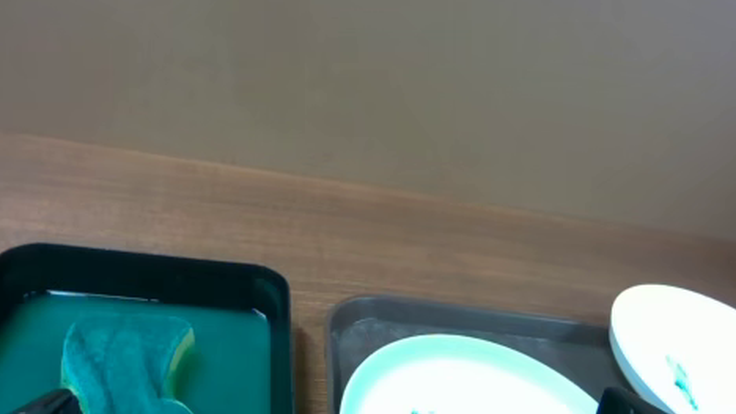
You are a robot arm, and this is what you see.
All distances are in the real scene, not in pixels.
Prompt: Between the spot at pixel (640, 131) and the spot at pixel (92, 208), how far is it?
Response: 24.6 in

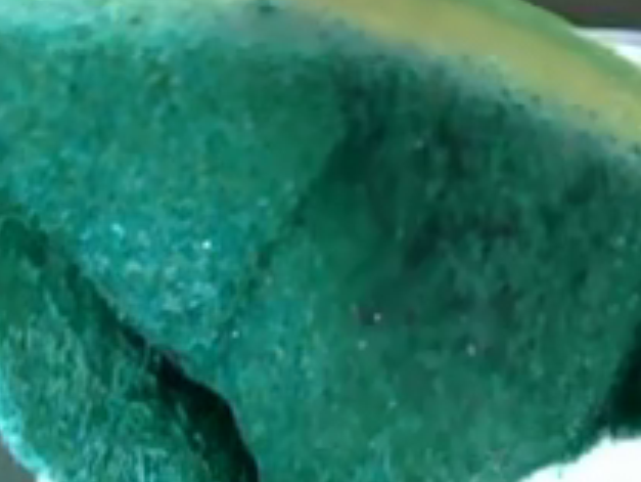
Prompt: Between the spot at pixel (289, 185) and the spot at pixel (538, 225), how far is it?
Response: 0.7 in

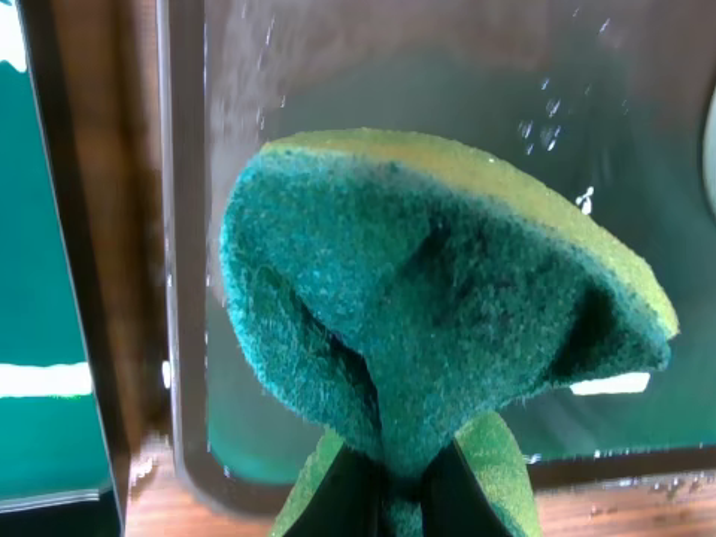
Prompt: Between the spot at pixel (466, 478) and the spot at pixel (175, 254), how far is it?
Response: 6.2 in

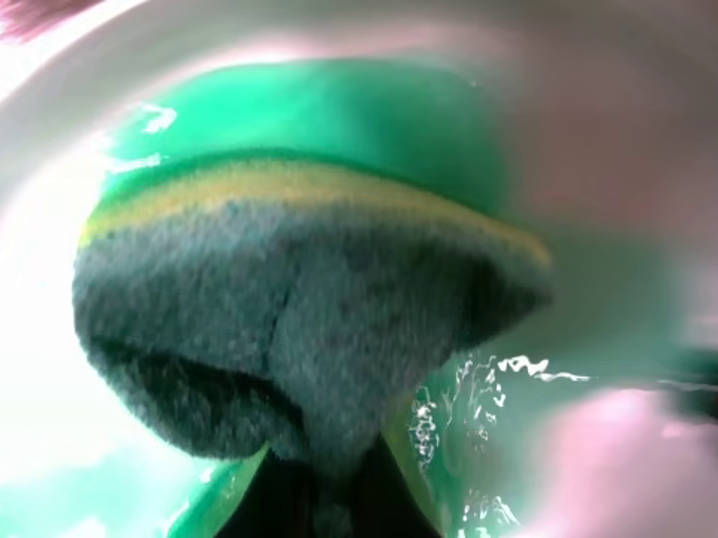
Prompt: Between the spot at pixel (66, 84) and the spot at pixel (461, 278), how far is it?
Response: 3.0 in

